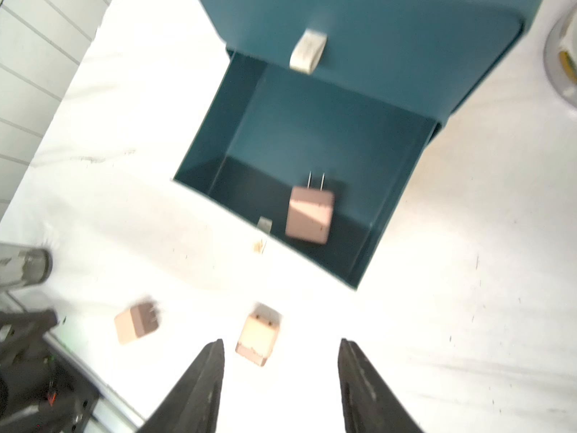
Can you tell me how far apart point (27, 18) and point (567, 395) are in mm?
915

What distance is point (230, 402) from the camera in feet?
1.014

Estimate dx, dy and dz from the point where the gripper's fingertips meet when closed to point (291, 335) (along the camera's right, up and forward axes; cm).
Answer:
(0.5, -9.0, 21.3)

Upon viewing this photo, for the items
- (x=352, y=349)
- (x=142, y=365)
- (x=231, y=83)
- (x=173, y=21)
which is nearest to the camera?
(x=352, y=349)

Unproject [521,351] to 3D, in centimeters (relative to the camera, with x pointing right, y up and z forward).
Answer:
(24.6, -13.3, 26.3)

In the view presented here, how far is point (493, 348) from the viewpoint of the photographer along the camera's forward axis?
0.268 metres

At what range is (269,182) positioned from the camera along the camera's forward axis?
28.5 cm

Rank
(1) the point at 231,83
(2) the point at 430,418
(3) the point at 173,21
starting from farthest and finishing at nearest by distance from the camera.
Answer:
(3) the point at 173,21 → (2) the point at 430,418 → (1) the point at 231,83

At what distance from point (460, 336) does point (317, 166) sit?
238 mm

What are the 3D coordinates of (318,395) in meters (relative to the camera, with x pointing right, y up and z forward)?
(0.036, -0.200, 0.292)

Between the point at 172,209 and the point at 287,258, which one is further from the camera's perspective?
the point at 172,209

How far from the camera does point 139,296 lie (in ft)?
1.171

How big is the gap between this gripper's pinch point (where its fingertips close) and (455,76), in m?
0.151

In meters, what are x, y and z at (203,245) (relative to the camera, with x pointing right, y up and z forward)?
(-0.125, -0.039, 0.349)

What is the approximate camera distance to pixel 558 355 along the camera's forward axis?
257mm

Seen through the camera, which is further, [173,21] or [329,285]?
[173,21]

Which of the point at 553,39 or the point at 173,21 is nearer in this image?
the point at 553,39

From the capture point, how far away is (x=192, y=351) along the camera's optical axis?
32.9 cm

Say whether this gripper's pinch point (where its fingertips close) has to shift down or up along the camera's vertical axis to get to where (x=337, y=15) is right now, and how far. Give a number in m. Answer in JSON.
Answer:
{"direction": "up", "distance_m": 0.149}

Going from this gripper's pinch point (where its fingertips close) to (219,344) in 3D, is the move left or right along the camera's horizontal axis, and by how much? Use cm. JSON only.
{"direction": "left", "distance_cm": 2.4}

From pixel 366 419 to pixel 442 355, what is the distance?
270mm

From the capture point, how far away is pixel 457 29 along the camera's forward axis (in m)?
0.108

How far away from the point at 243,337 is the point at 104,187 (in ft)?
1.086

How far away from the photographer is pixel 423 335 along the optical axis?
0.924 ft

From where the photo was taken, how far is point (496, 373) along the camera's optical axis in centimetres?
26.4

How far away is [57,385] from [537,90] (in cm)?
74.1

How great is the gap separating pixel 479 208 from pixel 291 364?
286 mm
